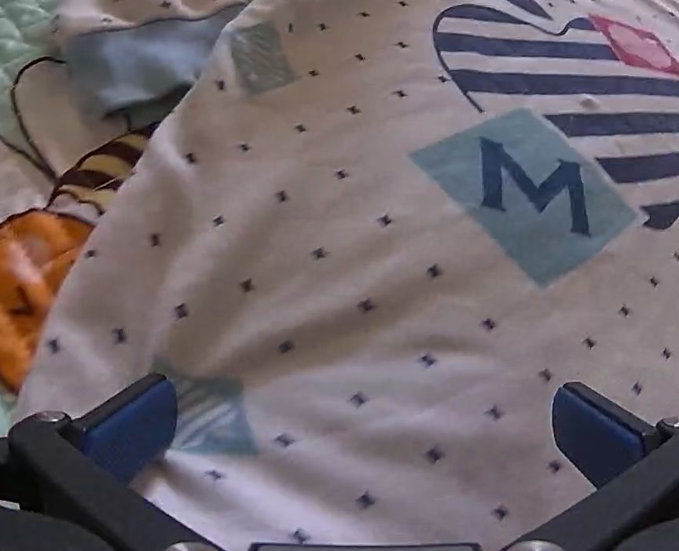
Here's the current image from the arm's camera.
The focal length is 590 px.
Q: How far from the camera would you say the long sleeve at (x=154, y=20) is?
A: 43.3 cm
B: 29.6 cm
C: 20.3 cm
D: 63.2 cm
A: C: 20.3 cm
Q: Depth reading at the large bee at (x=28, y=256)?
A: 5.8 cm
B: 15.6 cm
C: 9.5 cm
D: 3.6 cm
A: B: 15.6 cm
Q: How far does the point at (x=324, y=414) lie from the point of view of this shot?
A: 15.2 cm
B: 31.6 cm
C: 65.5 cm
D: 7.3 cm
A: A: 15.2 cm
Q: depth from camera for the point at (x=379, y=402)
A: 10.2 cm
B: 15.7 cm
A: B: 15.7 cm
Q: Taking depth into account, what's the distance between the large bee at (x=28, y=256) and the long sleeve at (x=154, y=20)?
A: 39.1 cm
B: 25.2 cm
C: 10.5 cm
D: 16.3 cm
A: C: 10.5 cm
